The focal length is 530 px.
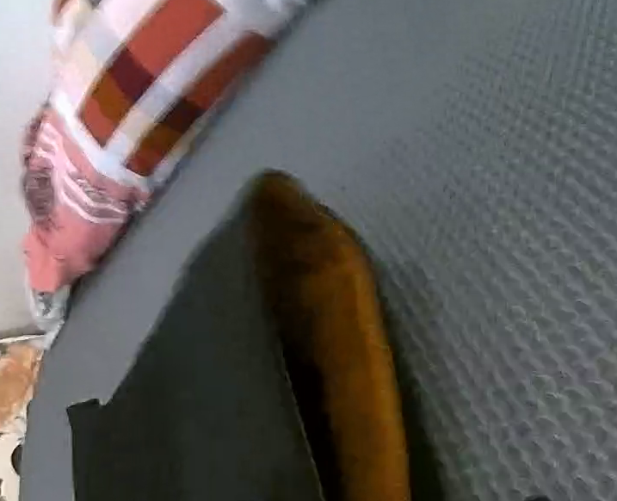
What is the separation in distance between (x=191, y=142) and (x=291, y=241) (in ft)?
1.044

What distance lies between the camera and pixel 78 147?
46.6 cm

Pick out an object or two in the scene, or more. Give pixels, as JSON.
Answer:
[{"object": "pants", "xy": [217, 411]}]

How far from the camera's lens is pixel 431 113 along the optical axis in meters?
0.203

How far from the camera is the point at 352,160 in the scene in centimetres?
23.4

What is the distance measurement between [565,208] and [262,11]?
0.321m

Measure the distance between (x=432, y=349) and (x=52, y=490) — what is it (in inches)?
20.73

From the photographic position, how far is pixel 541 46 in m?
0.169

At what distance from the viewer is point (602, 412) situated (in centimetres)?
10.0

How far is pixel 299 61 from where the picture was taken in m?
0.346

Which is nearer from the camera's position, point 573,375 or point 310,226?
point 573,375

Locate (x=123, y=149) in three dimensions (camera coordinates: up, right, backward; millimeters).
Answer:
(96, -166, -447)

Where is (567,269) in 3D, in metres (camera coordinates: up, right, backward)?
(-0.003, 0.067, -0.125)

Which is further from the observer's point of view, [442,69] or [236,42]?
[236,42]

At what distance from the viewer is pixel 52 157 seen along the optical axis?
519 millimetres

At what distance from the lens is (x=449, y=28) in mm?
222

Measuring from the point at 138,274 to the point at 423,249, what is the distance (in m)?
0.343

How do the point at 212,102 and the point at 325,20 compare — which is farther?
the point at 212,102
